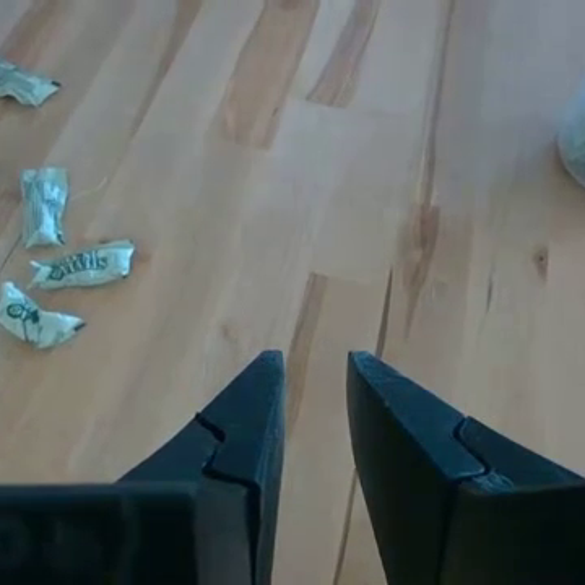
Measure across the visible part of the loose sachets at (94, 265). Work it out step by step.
True size ≈ 5.4 cm
Opposite edges: (31, 281), (132, 256)
Size in the image = sqrt((132 - 31)^2 + (281 - 256)^2) = 104 px
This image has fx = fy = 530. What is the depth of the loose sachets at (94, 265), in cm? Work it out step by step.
Depth = focal length * true size / size in the image = 530 * 5.4 / 104 = 27.5 cm
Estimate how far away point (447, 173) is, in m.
0.331
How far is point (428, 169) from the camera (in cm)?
33.2
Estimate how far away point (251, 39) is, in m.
0.384
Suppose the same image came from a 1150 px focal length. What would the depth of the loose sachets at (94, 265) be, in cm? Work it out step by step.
Depth = focal length * true size / size in the image = 1150 * 5.4 / 104 = 59.7 cm
